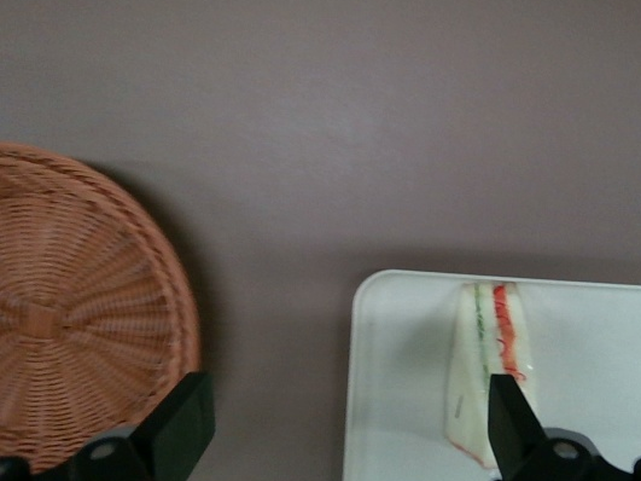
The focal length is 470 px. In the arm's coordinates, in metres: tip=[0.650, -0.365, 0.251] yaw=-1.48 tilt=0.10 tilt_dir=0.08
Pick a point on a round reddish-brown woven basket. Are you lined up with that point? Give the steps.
Round reddish-brown woven basket: at (100, 320)
Spot straight below the gripper: (373, 274)
Offset right in the image ≈ -0.233 m
Offset up in the image ≈ -0.037 m
Image right, in the arm's axes = (cos(yaw), sin(yaw)) = (cos(-1.48), sin(-1.48)) = (0.091, -0.996)
Image up, in the arm's axes = (-sin(yaw), cos(yaw)) = (0.996, 0.091)
Move = offset right · image right + offset up · image up = -0.233 · (0.091, -0.996) + (-0.037) · (0.996, 0.091) = (-0.058, 0.229) m
New position = tip + move = (0.650, -0.365) + (-0.058, 0.229) = (0.592, -0.136) m
Length of the move = √((-0.058)² + 0.229²) = 0.236 m
Lined up (within 0.02 m)? 0.236 ≥ 0.02, so no
